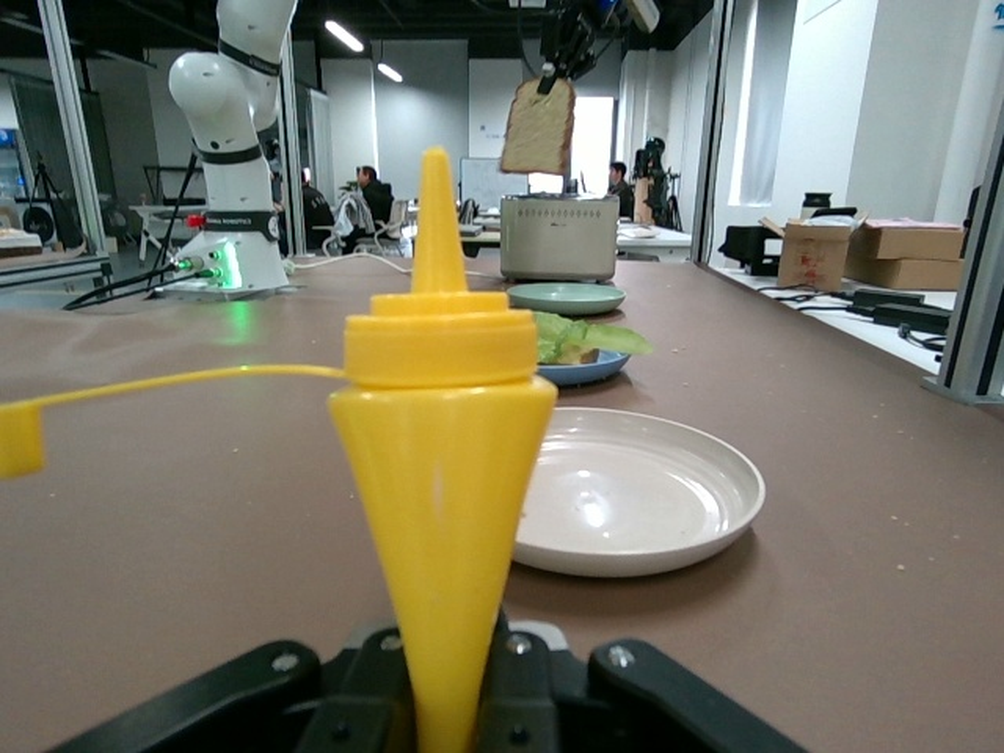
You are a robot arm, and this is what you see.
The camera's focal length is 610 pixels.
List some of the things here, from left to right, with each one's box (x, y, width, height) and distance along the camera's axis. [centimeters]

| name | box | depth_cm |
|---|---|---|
| silver toaster | [500, 195, 120, 86] | 126.6 |
| green plate | [507, 282, 119, 33] | 105.3 |
| white plate | [515, 408, 251, 169] | 37.3 |
| green lettuce leaf | [533, 312, 120, 52] | 63.9 |
| blue plate | [537, 350, 94, 36] | 59.3 |
| cardboard box | [762, 220, 90, 72] | 131.2 |
| cardboard box | [844, 254, 121, 36] | 133.3 |
| cardboard box | [850, 221, 113, 39] | 133.8 |

